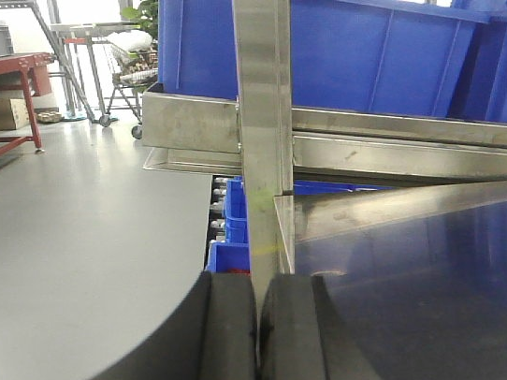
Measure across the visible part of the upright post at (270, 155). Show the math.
True span ~ 6.2 cm
Opposite edges: (242, 156), (292, 155)
Apparent span = sqrt((292 - 242)**2 + (156 - 155)**2) = 50 px
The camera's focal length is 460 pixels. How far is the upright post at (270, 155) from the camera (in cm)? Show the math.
Distance = focal length * true span / apparent span = 460 * 6.2 / 50 = 57.0 cm
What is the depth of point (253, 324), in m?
0.095
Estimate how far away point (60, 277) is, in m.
1.750
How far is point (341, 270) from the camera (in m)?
0.393
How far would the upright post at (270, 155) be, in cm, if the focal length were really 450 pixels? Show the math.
Distance = focal length * true span / apparent span = 450 * 6.2 / 50 = 55.8 cm
